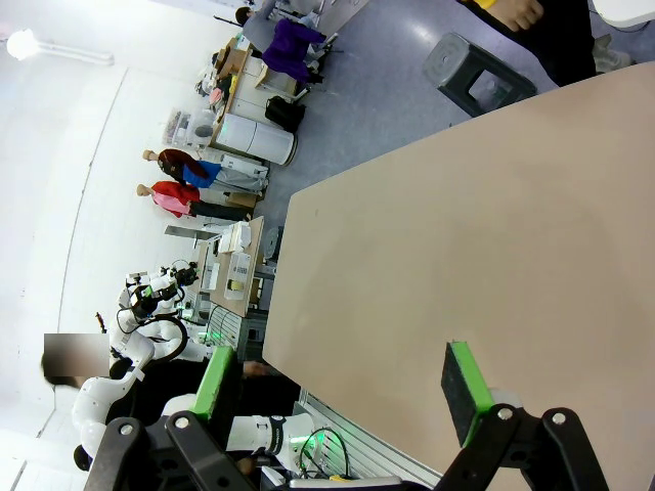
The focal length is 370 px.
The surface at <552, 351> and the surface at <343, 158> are 2.73 meters apart.
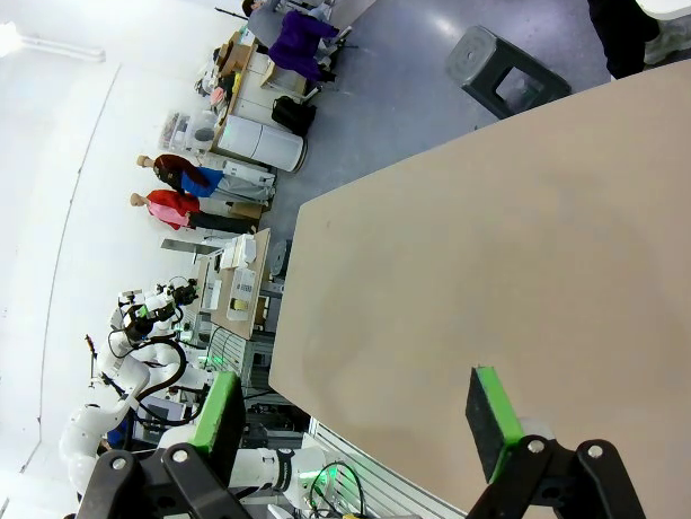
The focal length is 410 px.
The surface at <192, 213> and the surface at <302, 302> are 3.86 meters apart.
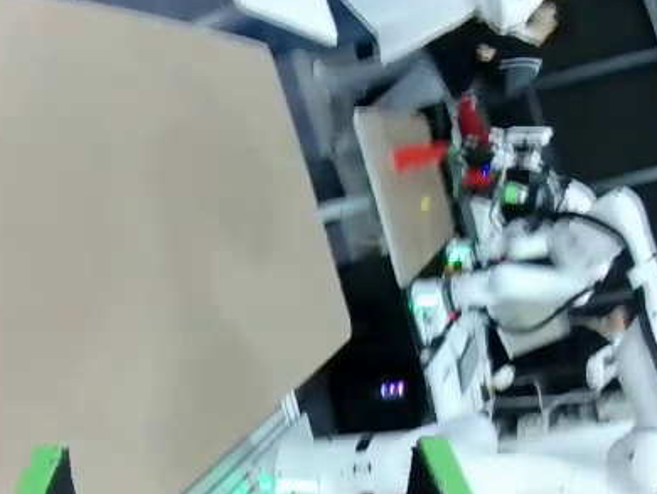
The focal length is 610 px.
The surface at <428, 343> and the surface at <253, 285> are 1.44 meters apart.
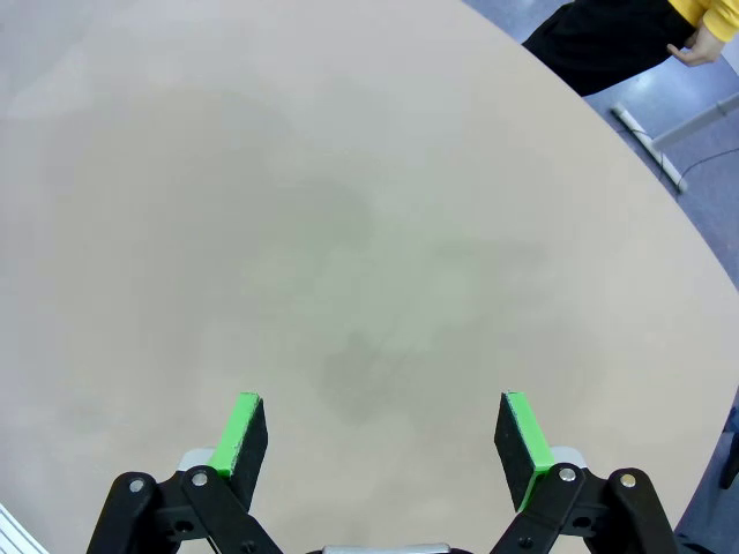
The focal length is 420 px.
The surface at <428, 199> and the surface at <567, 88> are 0.19 meters apart.
